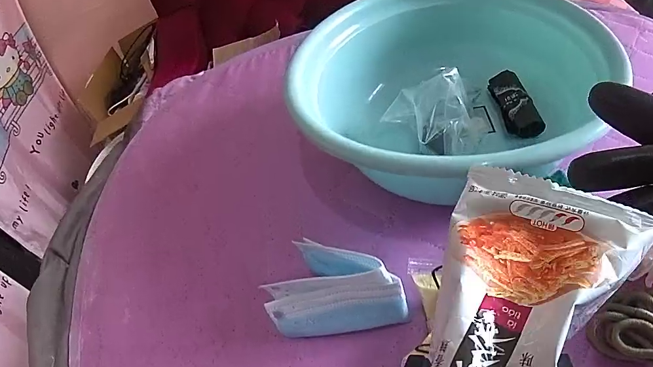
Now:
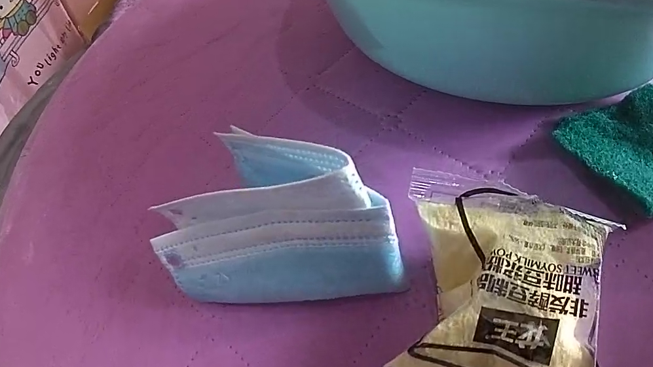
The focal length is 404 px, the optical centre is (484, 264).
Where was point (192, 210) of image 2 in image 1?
[286, 288]
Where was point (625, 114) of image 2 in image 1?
hidden
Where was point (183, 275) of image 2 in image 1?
[283, 322]
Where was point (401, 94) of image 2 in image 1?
[392, 201]
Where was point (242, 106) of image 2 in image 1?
[287, 212]
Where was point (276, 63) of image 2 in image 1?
[304, 178]
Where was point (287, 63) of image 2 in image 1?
[312, 178]
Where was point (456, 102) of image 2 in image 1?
[427, 204]
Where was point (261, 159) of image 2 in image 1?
[327, 259]
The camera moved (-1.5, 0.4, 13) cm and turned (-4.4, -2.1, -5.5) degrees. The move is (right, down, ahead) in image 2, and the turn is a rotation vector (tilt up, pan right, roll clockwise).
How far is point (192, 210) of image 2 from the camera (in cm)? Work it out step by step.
Match in image 1: (286, 288)
Lens distortion: too large to triangulate
Estimated depth ≈ 10.9 cm
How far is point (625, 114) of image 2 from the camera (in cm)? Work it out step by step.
Match in image 1: hidden, so can't triangulate
Estimated depth ≈ 17.9 cm
